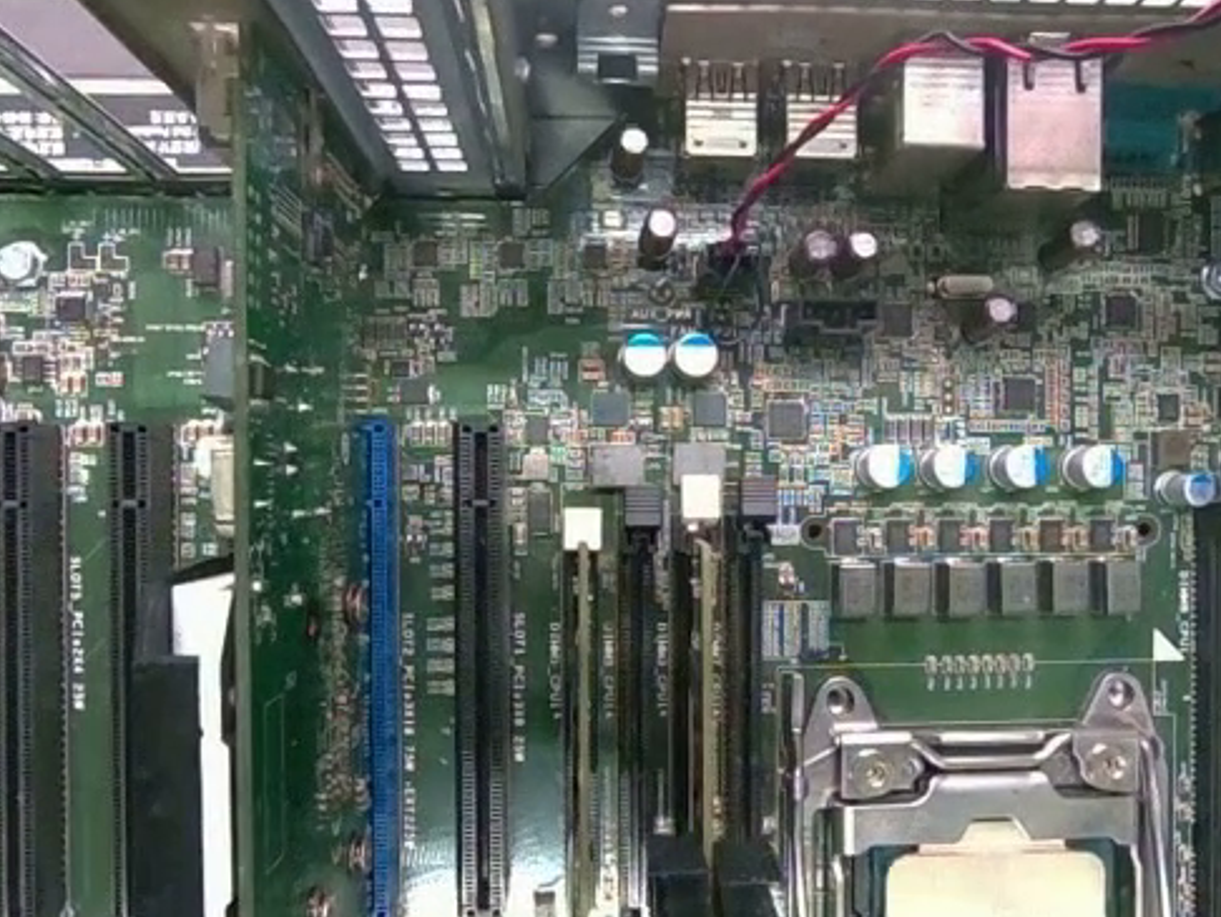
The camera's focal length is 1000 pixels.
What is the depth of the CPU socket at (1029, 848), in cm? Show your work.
Real size ≈ 7.3 cm
Edges: (792, 851), (1168, 847)
Size in pixels = √((1168 − 792)² + (851 − 847)²) = 376 px
Depth = focal length × real size / size in pixels = 1000 × 7.3 / 376 = 19.4 cm
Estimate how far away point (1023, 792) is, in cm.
18.8
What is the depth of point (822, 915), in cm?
18.8
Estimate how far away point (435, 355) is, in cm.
18.7
